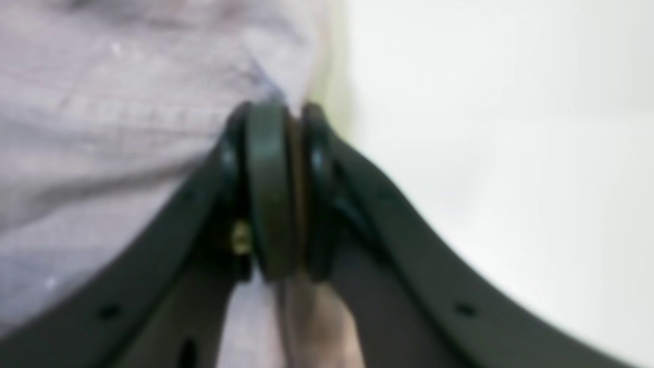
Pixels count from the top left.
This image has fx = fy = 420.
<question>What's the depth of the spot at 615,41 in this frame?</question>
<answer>12.2 cm.</answer>
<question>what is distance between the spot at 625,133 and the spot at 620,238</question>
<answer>2.9 cm.</answer>
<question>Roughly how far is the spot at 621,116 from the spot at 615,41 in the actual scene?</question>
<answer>2.1 cm.</answer>
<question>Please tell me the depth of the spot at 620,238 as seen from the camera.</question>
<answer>12.2 cm.</answer>
